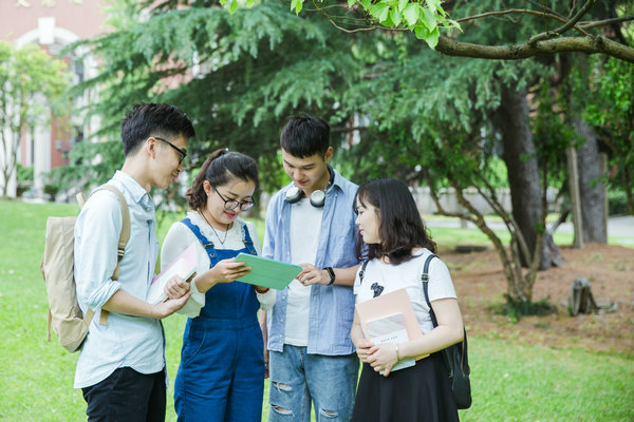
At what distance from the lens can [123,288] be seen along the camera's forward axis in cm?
241

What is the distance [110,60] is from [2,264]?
5.78 metres

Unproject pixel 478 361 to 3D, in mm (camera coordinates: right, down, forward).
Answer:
(1668, 1559, 6754)

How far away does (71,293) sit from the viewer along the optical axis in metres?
2.40

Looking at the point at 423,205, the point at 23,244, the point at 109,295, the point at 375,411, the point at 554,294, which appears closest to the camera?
the point at 109,295

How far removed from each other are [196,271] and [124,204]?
0.36 m

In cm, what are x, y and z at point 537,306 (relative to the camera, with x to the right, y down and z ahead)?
(298, 129, 882)

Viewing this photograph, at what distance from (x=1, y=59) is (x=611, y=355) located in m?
21.7

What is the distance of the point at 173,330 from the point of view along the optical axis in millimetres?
7750

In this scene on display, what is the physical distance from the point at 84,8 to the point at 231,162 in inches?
1325

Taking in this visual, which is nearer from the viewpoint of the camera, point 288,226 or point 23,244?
point 288,226

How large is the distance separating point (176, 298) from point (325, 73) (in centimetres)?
540

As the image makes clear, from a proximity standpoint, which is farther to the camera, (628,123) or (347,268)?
(628,123)

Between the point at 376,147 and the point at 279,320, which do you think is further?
the point at 376,147

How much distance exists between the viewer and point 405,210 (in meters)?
2.74

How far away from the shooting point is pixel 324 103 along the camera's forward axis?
811 centimetres

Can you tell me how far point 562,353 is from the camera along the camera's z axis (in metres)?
7.10

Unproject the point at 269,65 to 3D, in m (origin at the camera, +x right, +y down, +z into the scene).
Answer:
(-0.57, -1.77, 7.93)

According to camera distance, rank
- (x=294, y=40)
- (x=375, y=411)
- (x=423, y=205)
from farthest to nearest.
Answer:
(x=423, y=205) → (x=294, y=40) → (x=375, y=411)

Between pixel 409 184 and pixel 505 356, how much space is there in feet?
13.6

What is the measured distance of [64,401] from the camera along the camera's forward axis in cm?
535

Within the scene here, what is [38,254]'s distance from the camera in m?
12.9

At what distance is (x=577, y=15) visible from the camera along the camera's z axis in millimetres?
3041
